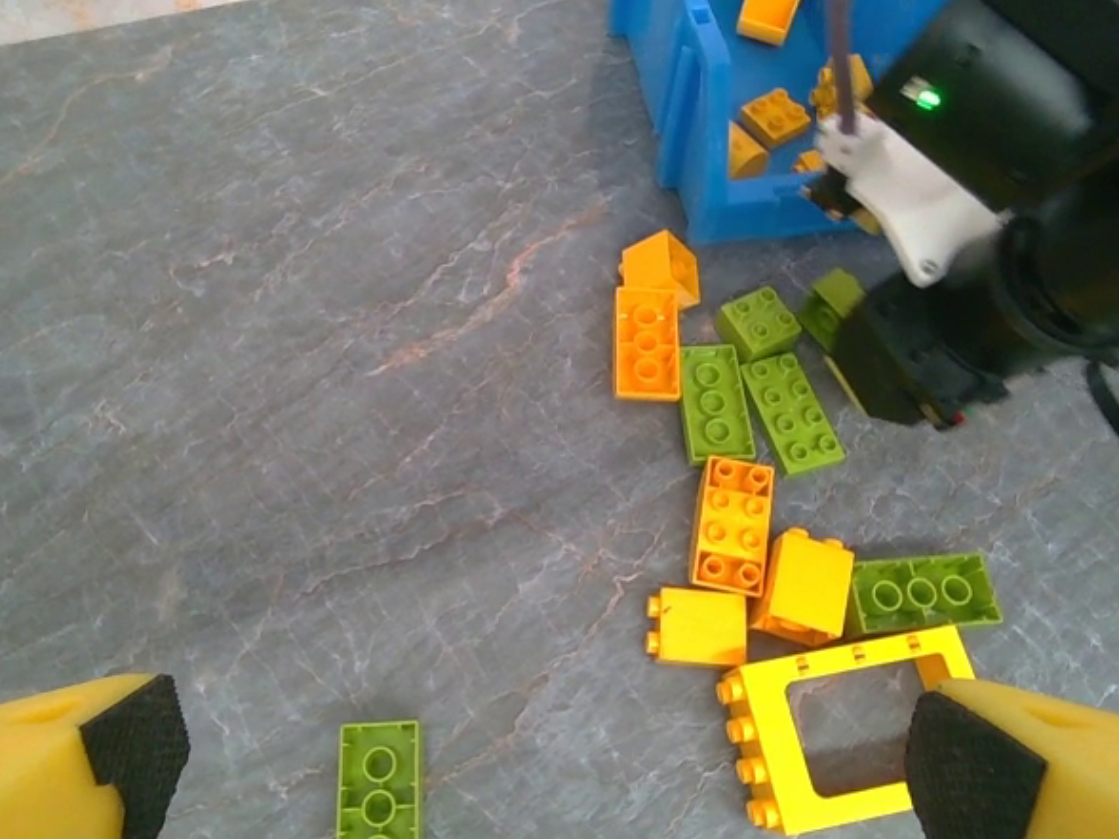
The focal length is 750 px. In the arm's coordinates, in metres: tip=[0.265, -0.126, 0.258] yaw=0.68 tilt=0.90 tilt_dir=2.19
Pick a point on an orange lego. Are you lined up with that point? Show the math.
Orange lego: pixel (646, 314)
Where the gripper would land, going straight down: (513, 768)
Error right in the image ≈ 0.068 m
Error up in the image ≈ 0.215 m
Image right, in the arm's axes = (cos(yaw), sin(yaw)) = (cos(0.68), sin(0.68)) = (0.778, 0.629)
Image up, in the arm's axes = (-sin(yaw), cos(yaw)) = (-0.629, 0.778)
Move = error right × image right + error up × image up = 0.068 × (0.778, 0.629) + 0.215 × (-0.629, 0.778) = (-0.082, 0.210) m
New position = tip + move = (0.265, -0.126) + (-0.082, 0.210) = (0.183, 0.084) m
Distance to move = √((-0.082)² + 0.210²) = 0.225 m
Lined up (within 0.02 m)? 0.225 ≥ 0.02, so no
